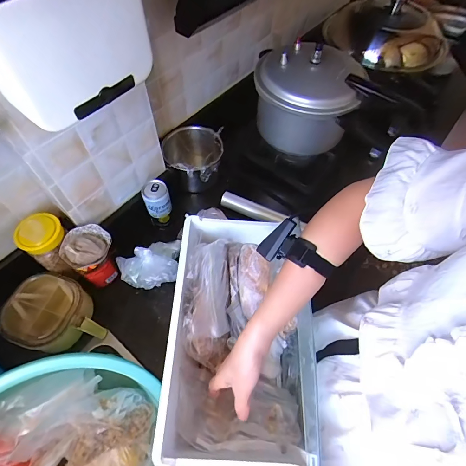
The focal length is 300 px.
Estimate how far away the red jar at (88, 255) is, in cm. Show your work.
Opposite edges: (65, 235), (118, 275)
Actual size ~ 14.1 cm
Apparent size = sqrt((118 - 65)**2 + (275 - 235)**2) = 66 px
Depth = focal length * actual size / apparent size = 300 * 14.1 / 66 = 64.1 cm
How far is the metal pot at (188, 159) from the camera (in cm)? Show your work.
Opposite edges: (193, 125), (193, 193)
Actual size ~ 18.6 cm
Apparent size = 193 - 125 = 68 px
Depth = focal length * actual size / apparent size = 300 * 18.6 / 68 = 82.1 cm
